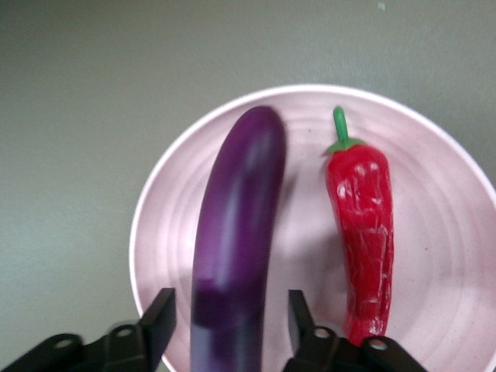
Prompt: Current distance from fingertips to the pink plate at (449, 232) in millimetres? Number only.
Response: 121

